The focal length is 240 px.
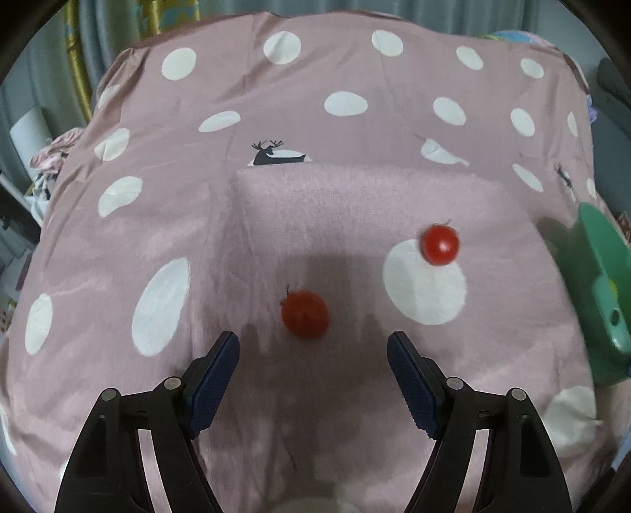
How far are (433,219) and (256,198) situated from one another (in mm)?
149

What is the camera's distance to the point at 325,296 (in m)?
0.16

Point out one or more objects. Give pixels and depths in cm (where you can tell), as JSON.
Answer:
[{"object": "pink dotted cloth", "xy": [355, 197], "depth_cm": 18.9}, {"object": "green bowl", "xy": [603, 276]}]

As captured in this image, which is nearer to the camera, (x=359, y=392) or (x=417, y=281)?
(x=359, y=392)

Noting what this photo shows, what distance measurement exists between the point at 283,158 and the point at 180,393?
24.4cm

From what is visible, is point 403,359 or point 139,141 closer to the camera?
point 403,359

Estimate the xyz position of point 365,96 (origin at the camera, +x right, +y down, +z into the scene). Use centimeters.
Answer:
(8.6, -28.6, 32.2)

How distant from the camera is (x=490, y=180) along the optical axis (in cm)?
19.4

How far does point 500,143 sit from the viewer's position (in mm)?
305

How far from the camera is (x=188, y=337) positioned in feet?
0.37

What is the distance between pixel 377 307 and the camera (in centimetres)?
15.5

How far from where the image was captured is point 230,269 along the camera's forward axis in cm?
14.6

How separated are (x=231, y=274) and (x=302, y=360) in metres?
0.07

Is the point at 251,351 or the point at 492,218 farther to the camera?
the point at 492,218

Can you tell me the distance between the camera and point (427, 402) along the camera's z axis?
0.219 ft

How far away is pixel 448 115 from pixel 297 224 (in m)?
0.38

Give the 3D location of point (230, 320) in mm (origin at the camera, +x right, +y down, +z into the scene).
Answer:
(-48, 29, 133)

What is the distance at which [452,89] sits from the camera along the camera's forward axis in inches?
12.61
